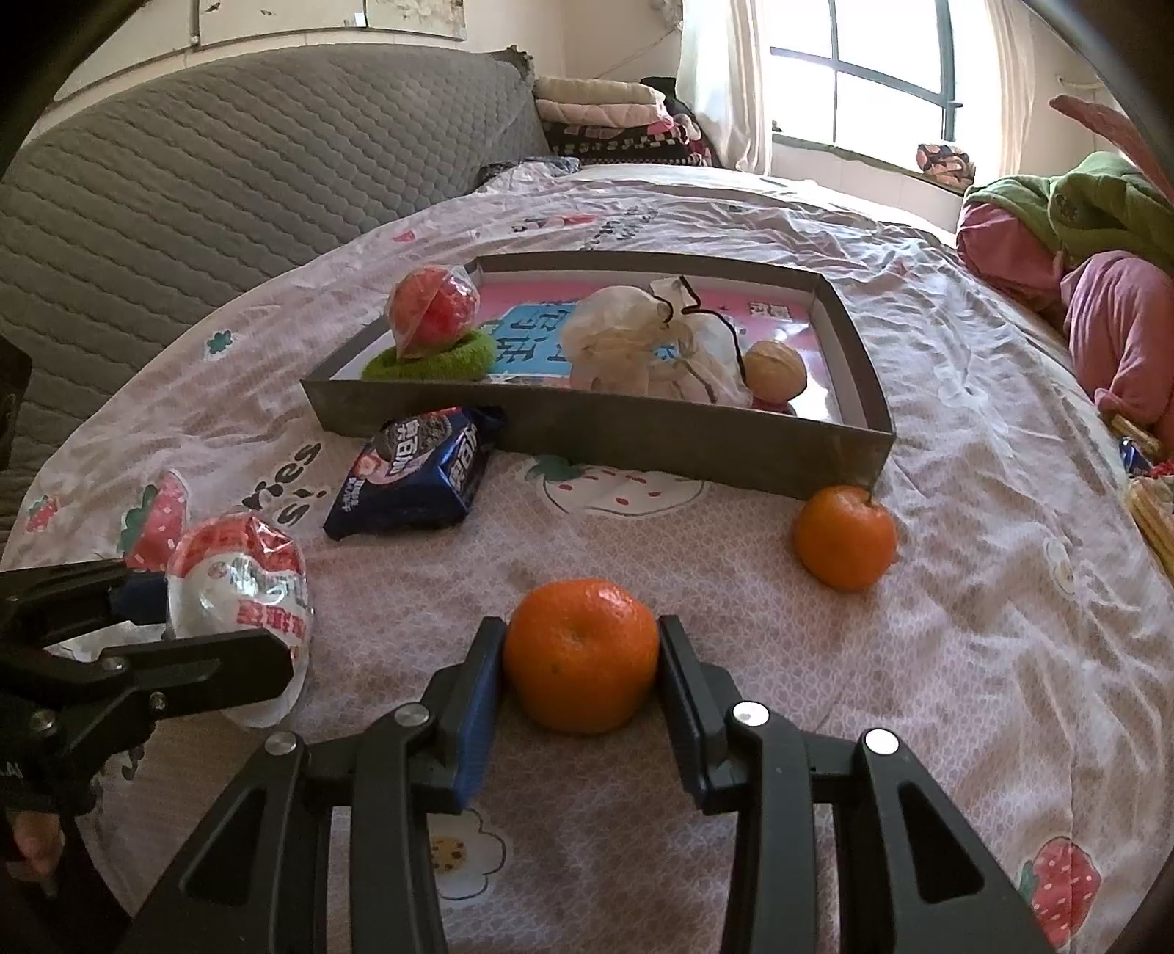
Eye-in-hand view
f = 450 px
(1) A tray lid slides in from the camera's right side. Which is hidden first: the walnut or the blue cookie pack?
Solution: the walnut
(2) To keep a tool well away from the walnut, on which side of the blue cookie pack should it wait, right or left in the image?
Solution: left
